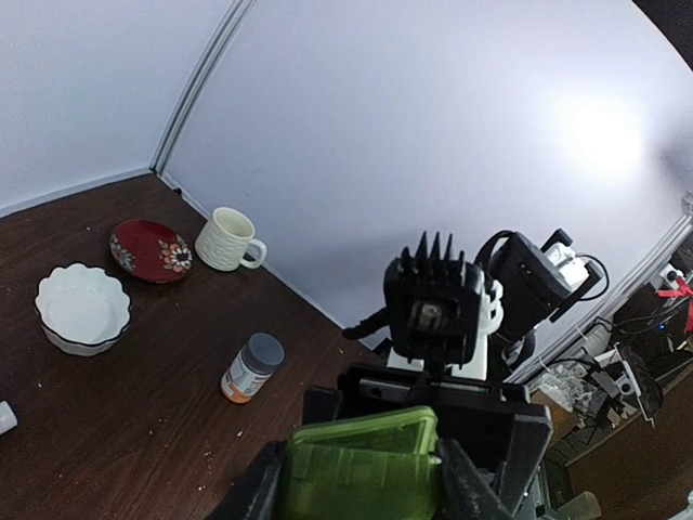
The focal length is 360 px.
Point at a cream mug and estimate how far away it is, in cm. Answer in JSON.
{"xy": [227, 235], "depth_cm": 62.9}
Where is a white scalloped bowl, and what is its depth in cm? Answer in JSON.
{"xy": [82, 303], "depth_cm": 40.9}
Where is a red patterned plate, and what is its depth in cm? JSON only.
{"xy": [147, 248], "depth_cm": 57.4}
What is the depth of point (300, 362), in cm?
63.0
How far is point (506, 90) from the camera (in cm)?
59.0
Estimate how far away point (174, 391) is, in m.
0.432
